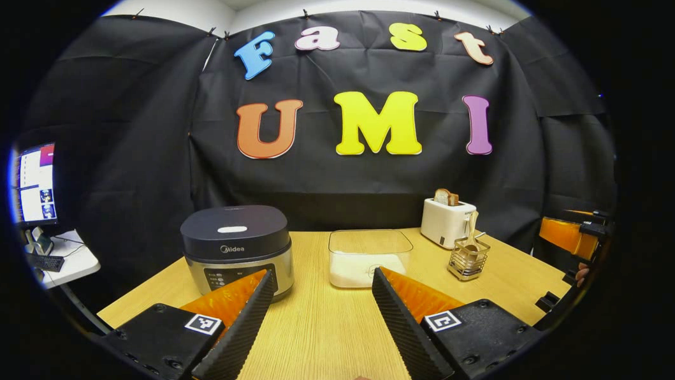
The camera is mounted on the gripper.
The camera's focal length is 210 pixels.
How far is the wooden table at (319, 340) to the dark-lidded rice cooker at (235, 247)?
209 millimetres
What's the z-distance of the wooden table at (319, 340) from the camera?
226 millimetres
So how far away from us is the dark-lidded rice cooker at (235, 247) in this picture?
259 millimetres
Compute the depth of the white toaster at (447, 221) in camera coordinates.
559 millimetres
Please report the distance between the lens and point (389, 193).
768 millimetres
